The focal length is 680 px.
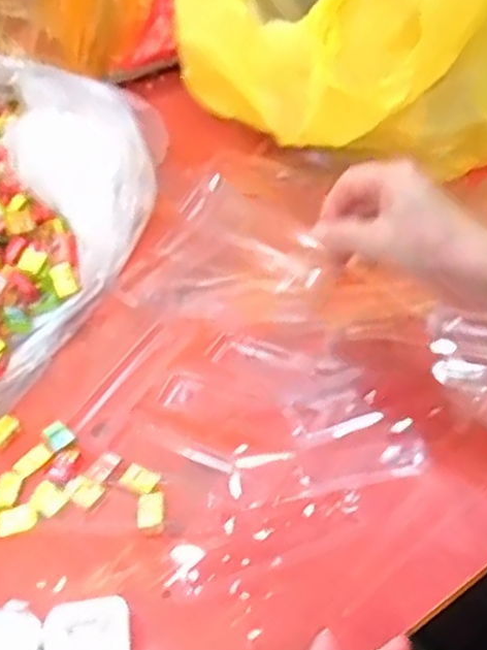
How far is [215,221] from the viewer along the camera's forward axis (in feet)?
2.083

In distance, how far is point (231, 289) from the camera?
0.592m

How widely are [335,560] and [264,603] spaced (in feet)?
0.176

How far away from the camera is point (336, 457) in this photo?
46.6 centimetres

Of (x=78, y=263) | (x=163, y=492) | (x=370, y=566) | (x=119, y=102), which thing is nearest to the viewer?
(x=370, y=566)

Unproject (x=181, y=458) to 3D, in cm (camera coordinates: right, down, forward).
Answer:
(-4.4, 9.8, 48.7)

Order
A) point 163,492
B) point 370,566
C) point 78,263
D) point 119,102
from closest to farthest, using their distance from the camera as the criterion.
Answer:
point 370,566 < point 163,492 < point 78,263 < point 119,102

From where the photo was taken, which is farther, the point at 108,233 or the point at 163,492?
the point at 108,233

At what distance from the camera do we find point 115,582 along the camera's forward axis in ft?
1.408

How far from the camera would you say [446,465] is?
0.452m

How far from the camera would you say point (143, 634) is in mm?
400

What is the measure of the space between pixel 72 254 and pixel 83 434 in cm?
16.7

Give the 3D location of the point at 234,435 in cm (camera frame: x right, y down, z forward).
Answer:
(-0.6, 8.3, 49.8)

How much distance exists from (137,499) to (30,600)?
9.4cm

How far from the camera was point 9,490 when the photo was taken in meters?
0.491

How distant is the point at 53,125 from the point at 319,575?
460mm

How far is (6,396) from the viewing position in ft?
1.838

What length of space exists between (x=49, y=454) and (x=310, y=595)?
223 millimetres

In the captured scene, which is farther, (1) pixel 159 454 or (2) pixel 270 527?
(1) pixel 159 454

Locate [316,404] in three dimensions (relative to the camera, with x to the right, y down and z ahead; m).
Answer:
(0.055, 0.062, 0.507)

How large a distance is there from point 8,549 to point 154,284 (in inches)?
10.07

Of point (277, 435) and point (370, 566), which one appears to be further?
point (277, 435)

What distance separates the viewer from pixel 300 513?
44.3cm
